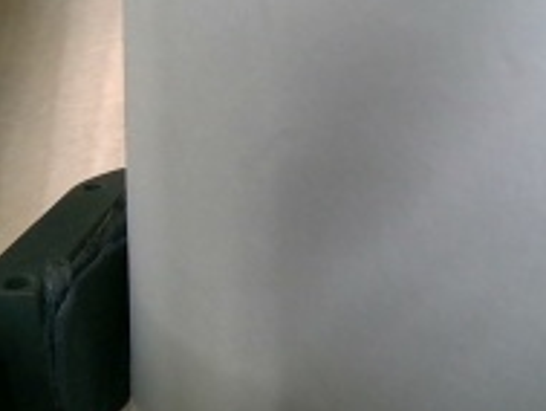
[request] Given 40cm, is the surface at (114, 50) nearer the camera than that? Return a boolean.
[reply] True
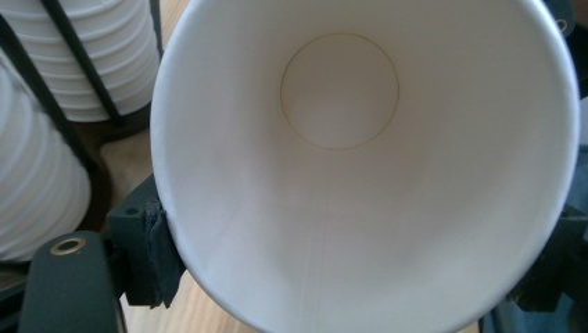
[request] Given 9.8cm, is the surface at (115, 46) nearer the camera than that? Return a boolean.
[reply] False
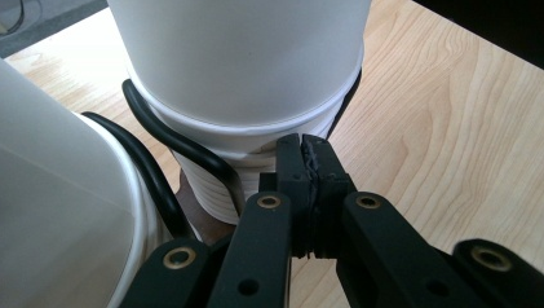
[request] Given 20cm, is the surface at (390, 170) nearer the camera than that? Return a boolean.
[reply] False
